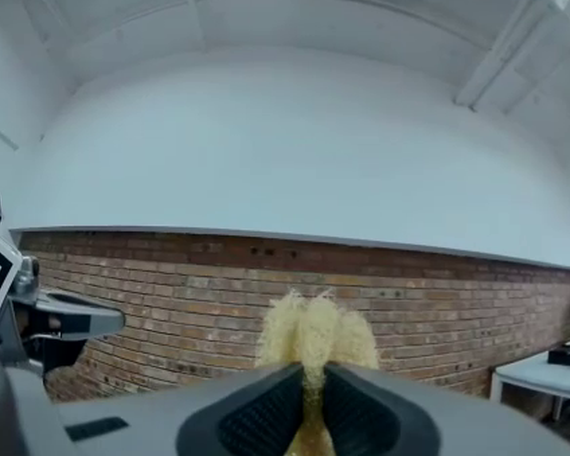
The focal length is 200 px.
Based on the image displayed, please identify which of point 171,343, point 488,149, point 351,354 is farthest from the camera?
point 488,149

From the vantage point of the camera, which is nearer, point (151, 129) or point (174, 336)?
point (174, 336)

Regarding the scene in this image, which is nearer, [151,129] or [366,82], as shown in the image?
[151,129]

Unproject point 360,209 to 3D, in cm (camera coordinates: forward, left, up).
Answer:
(89.6, -34.6, 9.3)

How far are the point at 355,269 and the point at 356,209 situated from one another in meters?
0.29

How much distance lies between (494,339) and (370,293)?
0.92 metres

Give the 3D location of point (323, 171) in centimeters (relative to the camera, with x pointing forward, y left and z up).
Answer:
(97.4, -18.1, 27.8)

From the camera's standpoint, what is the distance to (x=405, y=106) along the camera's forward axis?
1.18 metres

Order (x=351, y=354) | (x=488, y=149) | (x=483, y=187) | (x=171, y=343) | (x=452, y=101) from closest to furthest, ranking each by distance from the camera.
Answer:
(x=351, y=354) → (x=171, y=343) → (x=483, y=187) → (x=488, y=149) → (x=452, y=101)

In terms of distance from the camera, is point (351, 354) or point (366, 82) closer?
point (351, 354)

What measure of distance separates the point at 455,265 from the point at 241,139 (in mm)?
1381

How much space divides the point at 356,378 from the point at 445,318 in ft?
3.83

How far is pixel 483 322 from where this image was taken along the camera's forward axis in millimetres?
771

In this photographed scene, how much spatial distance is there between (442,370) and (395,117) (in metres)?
1.53

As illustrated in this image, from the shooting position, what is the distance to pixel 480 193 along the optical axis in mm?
938

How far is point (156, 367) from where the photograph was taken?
776mm

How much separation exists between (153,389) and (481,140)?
8.684 ft

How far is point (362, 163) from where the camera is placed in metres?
0.99

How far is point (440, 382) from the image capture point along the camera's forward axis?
674mm

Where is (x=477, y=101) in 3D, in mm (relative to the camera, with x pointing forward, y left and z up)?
(1184, -1585, 1187)

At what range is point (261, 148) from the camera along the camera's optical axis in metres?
1.03

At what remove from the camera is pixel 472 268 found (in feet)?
2.94

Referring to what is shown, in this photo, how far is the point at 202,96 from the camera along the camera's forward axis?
121.3cm
